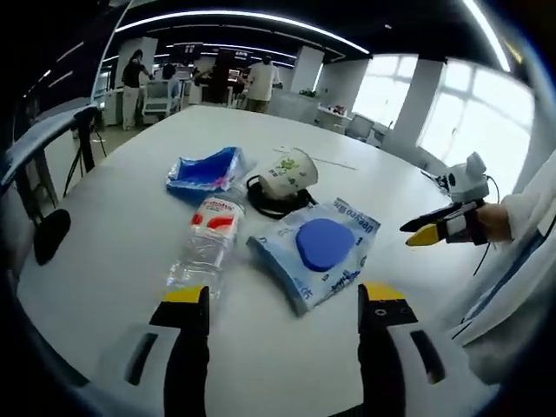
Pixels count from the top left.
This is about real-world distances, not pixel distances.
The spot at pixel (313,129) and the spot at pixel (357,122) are 242 cm apart.
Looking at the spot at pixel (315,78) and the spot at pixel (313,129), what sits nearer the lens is the spot at pixel (313,129).
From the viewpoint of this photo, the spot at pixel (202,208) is 18 cm away.
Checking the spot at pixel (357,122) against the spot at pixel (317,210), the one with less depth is the spot at pixel (317,210).
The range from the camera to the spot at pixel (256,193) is 30 cm.
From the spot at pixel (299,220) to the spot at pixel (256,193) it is 9 cm.
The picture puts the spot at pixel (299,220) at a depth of 27 cm.
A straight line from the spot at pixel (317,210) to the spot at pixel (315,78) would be 603 cm long.
